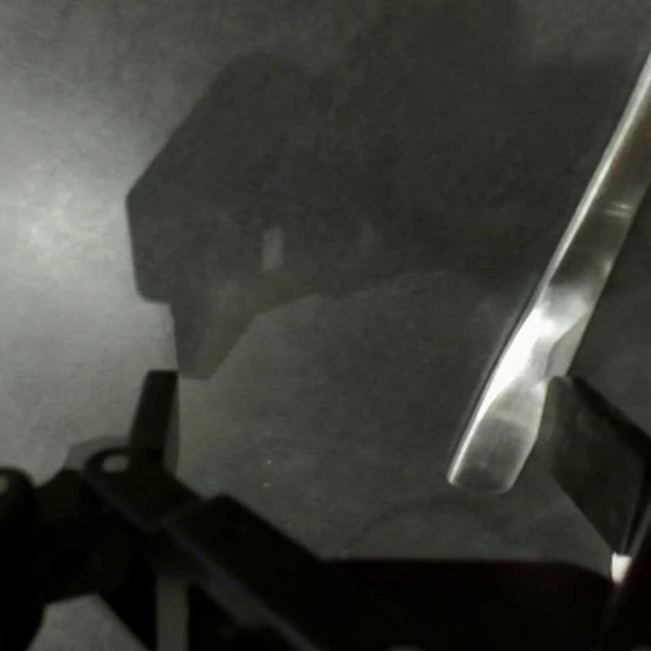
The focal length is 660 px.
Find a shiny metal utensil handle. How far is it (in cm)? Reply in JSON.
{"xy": [539, 351], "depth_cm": 16.6}
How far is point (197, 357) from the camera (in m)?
0.17
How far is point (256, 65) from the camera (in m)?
0.14
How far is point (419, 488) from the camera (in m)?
0.19
